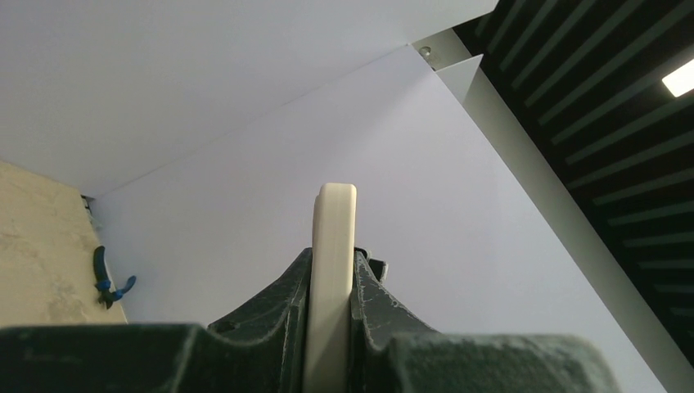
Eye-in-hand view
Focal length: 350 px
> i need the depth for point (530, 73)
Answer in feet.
8.1ft
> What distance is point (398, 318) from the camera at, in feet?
0.3ft
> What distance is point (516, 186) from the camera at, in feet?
2.9ft
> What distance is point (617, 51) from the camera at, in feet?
6.6ft
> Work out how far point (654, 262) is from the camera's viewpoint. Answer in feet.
7.6ft
